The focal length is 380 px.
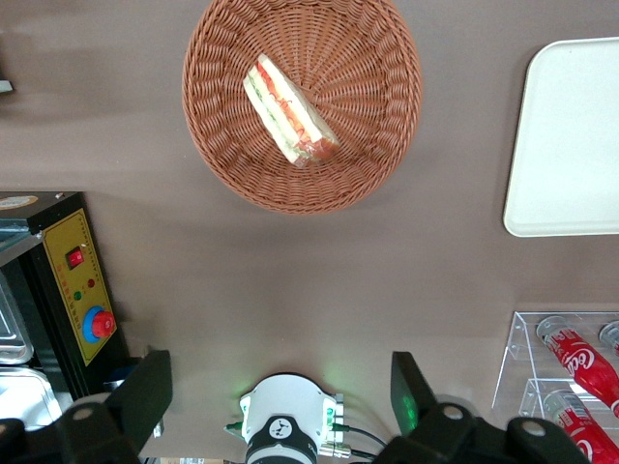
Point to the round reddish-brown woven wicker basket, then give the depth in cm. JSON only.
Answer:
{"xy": [382, 145], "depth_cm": 49.9}

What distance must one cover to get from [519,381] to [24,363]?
83.8 cm

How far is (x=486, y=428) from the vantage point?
0.344 feet

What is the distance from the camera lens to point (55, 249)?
0.517 metres

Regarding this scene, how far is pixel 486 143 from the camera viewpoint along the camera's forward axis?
0.521m

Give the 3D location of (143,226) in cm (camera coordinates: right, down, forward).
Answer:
(-27.1, -1.7, 60.1)

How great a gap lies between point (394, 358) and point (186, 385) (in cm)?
71.4

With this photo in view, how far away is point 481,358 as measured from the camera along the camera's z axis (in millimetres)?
682

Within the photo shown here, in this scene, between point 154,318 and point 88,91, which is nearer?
point 88,91

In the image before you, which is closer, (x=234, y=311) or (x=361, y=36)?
(x=361, y=36)

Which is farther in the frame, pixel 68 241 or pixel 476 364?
pixel 476 364

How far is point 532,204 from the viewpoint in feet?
1.818

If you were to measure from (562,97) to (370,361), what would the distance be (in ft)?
1.683

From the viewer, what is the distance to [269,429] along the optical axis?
0.605 metres

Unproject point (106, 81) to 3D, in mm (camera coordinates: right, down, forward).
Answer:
(-281, -213, 511)

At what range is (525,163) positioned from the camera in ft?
1.737

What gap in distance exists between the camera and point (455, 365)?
27.27 inches

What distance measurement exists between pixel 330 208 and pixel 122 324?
0.460m
